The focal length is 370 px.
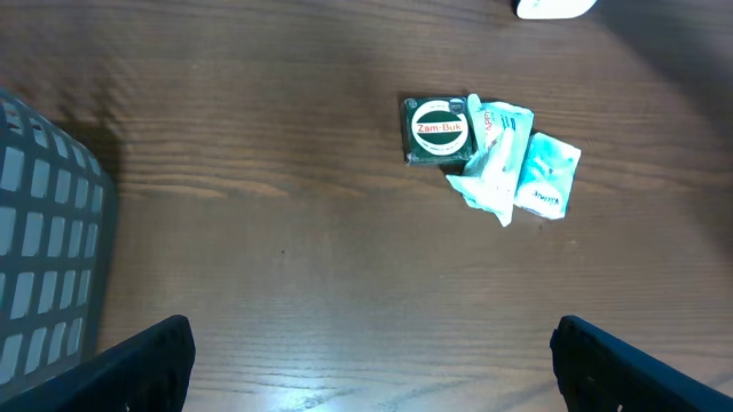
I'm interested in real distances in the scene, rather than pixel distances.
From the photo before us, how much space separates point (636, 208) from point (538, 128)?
136mm

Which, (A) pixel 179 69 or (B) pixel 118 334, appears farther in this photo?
(A) pixel 179 69

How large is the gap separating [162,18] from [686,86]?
1.928 ft

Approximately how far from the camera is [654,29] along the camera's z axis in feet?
1.434

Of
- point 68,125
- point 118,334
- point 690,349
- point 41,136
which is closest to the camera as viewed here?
point 41,136

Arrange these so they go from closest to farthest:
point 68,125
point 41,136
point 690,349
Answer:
1. point 41,136
2. point 68,125
3. point 690,349

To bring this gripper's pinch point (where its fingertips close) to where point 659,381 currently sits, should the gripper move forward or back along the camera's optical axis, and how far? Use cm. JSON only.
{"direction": "back", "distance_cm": 3.3}

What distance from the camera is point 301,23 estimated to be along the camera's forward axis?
394mm

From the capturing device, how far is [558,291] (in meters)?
0.374

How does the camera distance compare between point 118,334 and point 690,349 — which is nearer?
point 118,334

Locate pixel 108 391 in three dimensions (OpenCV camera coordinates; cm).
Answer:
(-4.7, 3.3, 6.6)

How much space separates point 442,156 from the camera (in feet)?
1.179

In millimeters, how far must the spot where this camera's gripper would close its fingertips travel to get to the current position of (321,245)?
267

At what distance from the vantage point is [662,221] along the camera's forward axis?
1.304ft

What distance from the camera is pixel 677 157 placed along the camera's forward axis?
0.412 meters

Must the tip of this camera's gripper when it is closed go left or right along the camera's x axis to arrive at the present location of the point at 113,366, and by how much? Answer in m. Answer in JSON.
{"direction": "left", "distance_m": 0.046}

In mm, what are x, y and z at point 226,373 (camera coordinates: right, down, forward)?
(-128, 149, 332)

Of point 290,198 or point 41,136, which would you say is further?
point 290,198

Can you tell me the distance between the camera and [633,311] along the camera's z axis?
0.378 meters

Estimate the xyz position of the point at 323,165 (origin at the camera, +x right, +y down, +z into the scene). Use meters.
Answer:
(-0.045, -0.042, 0.371)

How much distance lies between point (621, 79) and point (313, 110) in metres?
0.351

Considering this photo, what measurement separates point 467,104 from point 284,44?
0.655 feet

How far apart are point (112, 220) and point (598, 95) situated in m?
0.517

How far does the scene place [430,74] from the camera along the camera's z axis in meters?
0.398

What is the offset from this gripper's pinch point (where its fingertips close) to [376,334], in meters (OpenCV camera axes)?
(0.007, 0.086, 0.255)

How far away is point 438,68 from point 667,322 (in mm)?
357

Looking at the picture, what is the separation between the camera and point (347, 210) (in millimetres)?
366
